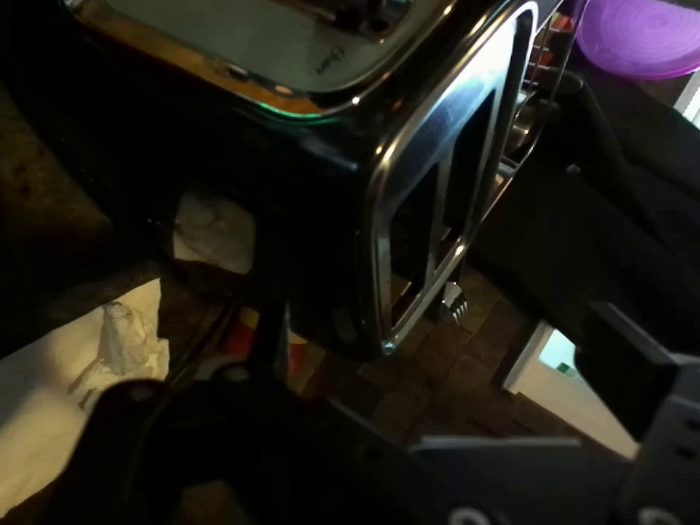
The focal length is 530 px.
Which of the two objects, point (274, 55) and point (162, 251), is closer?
point (274, 55)

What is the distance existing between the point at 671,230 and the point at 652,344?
0.646 m

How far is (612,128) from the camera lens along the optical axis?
2.416ft

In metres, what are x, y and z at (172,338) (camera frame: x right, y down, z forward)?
(-0.153, 0.066, 0.457)

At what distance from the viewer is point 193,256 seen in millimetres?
332

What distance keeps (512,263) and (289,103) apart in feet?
1.989

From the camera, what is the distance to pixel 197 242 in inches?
12.63

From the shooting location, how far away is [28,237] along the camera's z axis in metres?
0.294

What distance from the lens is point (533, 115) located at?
738mm

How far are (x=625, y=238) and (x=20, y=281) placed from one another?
0.661 metres

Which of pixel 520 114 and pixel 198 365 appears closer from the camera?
pixel 198 365

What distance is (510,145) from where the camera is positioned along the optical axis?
74.9cm

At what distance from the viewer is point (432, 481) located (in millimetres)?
76

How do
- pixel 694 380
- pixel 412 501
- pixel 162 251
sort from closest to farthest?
pixel 412 501
pixel 694 380
pixel 162 251

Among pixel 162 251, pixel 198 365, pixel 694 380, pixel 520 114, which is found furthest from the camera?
pixel 520 114

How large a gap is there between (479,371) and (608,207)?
0.273 meters

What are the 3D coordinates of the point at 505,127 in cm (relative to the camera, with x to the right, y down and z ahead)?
(8.1, -7.1, 28.4)

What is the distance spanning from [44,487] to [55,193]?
0.265 meters

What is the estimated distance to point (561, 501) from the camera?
0.084 m

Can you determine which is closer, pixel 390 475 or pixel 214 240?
pixel 390 475

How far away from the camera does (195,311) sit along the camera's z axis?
0.466 m

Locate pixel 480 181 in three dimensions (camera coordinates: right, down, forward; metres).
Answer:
(0.077, -0.048, 0.320)

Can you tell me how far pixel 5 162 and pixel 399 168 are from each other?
0.205 meters
